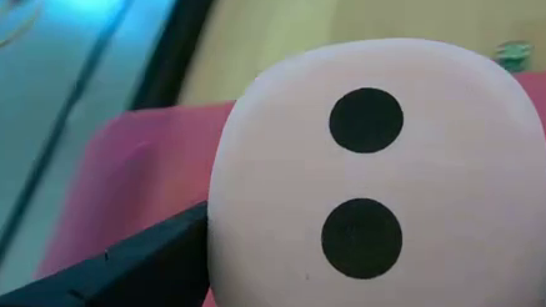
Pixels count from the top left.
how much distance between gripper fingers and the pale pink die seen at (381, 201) 13 mm, roughly.
